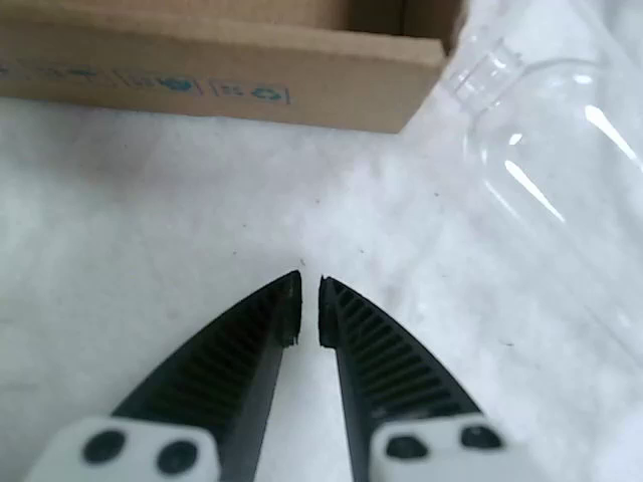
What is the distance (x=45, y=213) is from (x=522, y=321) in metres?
0.168

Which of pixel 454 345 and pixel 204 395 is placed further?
pixel 454 345

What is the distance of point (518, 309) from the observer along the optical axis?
6.27 inches

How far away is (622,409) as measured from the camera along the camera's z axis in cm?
15.8

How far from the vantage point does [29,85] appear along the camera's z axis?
14.1 centimetres

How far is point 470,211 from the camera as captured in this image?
0.531 feet

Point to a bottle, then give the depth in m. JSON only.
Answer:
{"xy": [563, 181], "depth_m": 0.161}

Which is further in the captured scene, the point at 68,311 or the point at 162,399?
the point at 68,311

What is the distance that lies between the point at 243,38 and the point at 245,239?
70 millimetres

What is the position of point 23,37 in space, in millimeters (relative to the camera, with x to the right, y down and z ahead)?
(-72, -48, 106)

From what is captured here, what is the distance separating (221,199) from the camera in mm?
157

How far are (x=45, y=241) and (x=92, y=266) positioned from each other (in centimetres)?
1.8

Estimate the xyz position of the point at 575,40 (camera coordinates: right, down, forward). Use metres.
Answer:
(0.088, -0.072, 0.163)

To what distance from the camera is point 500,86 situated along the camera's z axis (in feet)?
0.531

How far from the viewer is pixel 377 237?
0.527 ft

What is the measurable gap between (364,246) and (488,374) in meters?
0.061

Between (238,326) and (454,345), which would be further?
(454,345)

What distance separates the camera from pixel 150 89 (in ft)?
0.445
